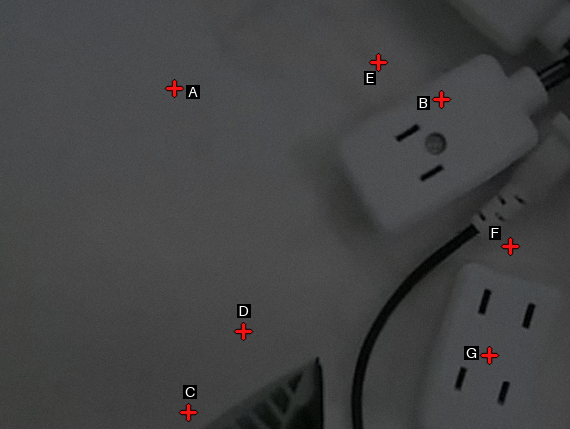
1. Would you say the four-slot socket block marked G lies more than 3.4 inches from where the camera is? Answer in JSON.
{"answer": true}
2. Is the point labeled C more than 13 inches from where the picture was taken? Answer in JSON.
{"answer": false}
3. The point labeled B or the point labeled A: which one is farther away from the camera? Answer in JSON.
{"answer": "point labeled A"}
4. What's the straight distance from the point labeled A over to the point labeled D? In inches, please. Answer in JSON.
{"answer_in": 3.0}
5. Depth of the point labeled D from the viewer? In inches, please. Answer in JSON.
{"answer_in": 8.4}
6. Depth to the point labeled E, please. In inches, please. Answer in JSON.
{"answer_in": 8.0}
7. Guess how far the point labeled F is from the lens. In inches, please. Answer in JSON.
{"answer_in": 7.7}
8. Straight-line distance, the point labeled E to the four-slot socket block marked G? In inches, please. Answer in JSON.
{"answer_in": 3.6}
